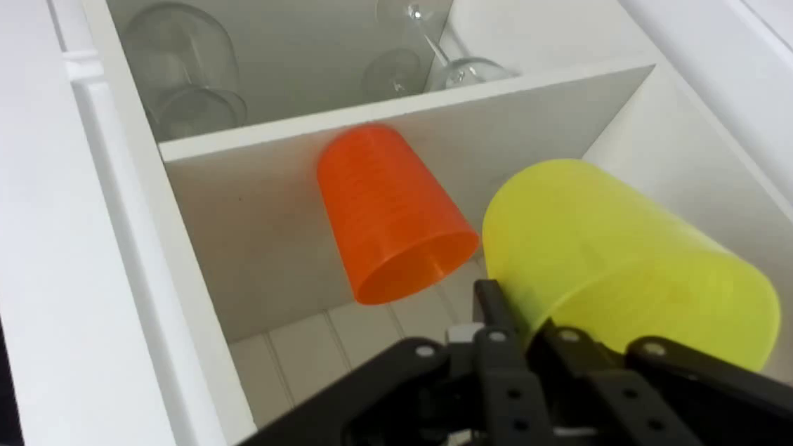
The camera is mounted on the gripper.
<question>From the camera's view, to reach the orange cup seen at (402, 230), which way must the translucent yellow cup seen at (602, 265) travel horizontally?</question>
<answer>Left.</answer>
<question>Is the orange cup seen at (402, 230) narrow enough for a parallel gripper with a 20 cm stroke? (Y/N)</question>
<answer>Y.</answer>
<question>to bring the orange cup seen at (402, 230) to the translucent yellow cup seen at (602, 265), closer to camera or farther from camera?</question>
<answer>Closer.</answer>
